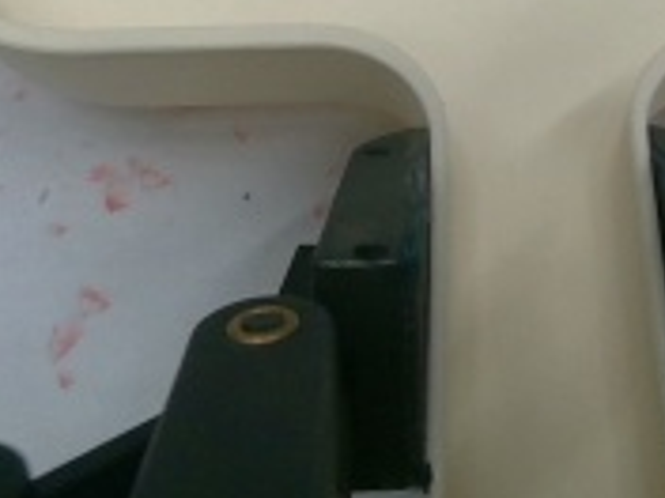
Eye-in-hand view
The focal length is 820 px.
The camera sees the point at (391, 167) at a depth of 4 in.
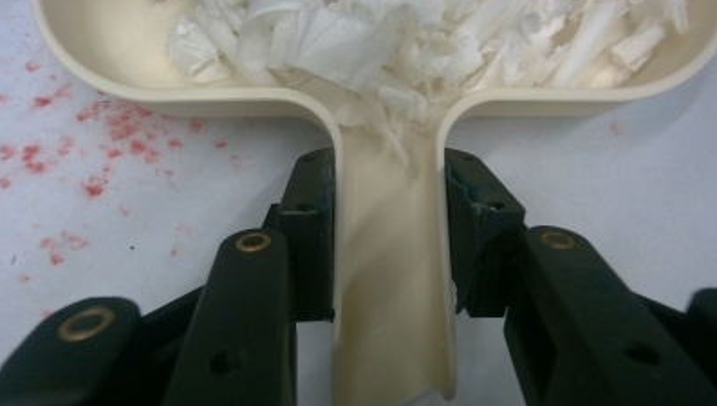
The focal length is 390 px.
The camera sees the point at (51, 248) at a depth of 4 in.
